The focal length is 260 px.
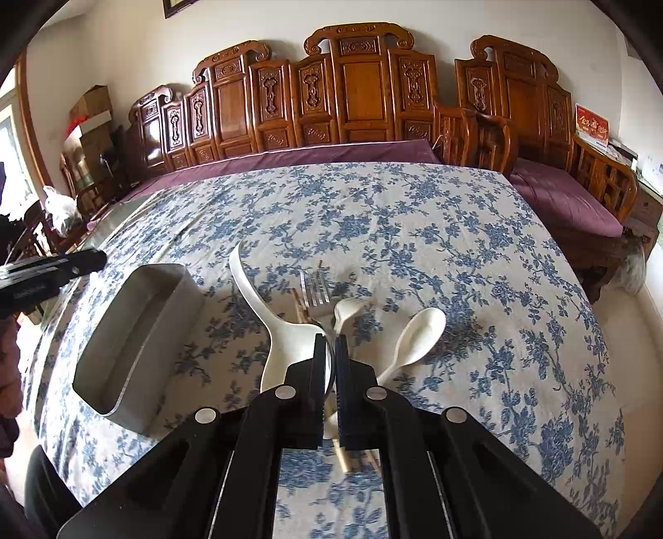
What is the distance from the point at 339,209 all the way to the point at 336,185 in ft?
0.338

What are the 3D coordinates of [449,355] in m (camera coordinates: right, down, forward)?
(0.114, 0.072, 0.216)

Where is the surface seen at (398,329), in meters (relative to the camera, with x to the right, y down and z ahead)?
(0.068, 0.050, 0.246)

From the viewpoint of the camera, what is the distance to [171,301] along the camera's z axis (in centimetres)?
24.0

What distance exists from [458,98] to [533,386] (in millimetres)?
1249

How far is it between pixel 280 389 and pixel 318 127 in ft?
4.178

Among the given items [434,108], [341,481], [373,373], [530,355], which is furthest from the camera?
[434,108]

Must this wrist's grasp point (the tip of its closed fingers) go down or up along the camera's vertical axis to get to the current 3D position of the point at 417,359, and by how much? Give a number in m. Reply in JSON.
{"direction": "down", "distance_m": 0.035}

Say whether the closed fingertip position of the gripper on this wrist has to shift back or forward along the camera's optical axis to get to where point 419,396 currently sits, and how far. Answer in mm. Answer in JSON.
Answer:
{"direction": "forward", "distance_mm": 65}

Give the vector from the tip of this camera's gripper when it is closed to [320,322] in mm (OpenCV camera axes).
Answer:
(-11, 7, 130)

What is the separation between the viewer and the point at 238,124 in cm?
114.0

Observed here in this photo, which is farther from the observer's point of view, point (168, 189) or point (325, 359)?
point (168, 189)

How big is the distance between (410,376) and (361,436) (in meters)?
0.161

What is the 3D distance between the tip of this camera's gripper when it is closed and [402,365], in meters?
0.117

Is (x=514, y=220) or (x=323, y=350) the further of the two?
(x=514, y=220)

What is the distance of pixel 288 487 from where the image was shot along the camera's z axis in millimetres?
150

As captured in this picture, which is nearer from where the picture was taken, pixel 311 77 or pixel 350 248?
pixel 350 248

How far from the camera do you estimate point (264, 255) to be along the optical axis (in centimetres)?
35.7

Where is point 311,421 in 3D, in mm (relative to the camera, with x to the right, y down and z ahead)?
(-6, 45, 72)

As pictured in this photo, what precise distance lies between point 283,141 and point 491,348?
1289mm

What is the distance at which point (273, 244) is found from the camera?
0.374m

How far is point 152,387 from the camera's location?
0.652ft

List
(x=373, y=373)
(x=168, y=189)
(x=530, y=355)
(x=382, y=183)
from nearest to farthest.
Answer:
(x=373, y=373) → (x=530, y=355) → (x=382, y=183) → (x=168, y=189)

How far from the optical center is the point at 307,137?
112.7cm

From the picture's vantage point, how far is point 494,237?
329mm

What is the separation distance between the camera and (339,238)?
364mm

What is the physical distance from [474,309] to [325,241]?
0.219 m
